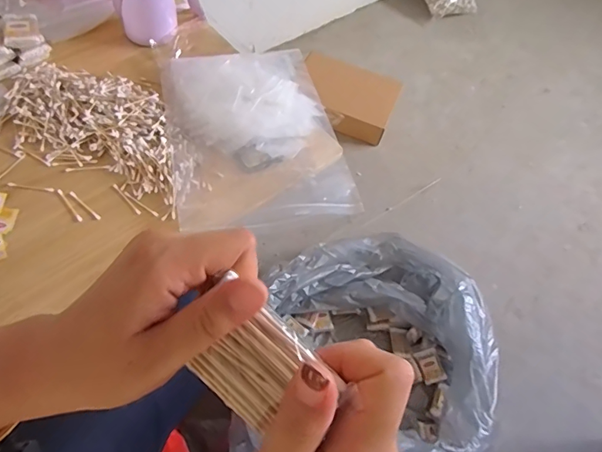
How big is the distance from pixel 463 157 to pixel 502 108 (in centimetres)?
32.5

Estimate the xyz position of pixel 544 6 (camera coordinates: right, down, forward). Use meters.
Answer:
(1.137, -1.033, 2.142)

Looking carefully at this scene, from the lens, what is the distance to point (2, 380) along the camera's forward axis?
0.718ft

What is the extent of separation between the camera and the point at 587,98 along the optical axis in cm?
181.0

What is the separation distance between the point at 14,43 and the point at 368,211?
0.970m

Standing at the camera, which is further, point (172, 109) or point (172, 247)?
point (172, 109)

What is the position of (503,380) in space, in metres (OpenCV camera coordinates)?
(0.486, 0.369, 1.175)

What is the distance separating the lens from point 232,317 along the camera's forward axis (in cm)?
20.0

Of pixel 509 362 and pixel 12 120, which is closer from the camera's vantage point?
pixel 12 120

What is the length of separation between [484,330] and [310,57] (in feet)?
3.330

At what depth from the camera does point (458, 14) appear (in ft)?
6.314

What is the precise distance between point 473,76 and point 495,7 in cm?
51.7

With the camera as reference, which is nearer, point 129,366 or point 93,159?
point 129,366

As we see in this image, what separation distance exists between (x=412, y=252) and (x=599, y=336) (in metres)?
0.572

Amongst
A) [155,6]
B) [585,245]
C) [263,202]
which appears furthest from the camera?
[585,245]

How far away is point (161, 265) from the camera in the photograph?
0.203m

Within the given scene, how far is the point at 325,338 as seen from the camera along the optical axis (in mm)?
1155

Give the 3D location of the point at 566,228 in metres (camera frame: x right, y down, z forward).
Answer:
(0.811, 0.002, 1.467)

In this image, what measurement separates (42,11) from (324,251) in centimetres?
83.0

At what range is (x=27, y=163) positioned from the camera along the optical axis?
27.42 inches

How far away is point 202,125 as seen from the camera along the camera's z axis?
2.435ft

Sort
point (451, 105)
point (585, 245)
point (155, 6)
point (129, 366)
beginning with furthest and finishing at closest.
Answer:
point (451, 105), point (585, 245), point (155, 6), point (129, 366)

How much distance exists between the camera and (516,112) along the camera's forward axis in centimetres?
172.6
